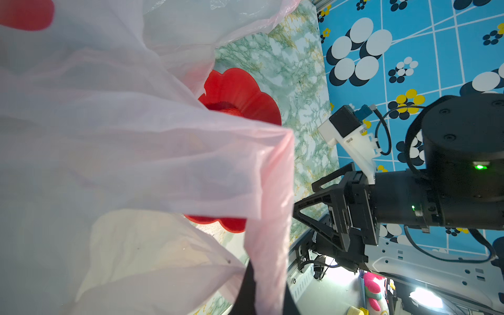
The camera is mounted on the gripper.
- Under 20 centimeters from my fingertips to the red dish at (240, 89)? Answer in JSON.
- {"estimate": false}
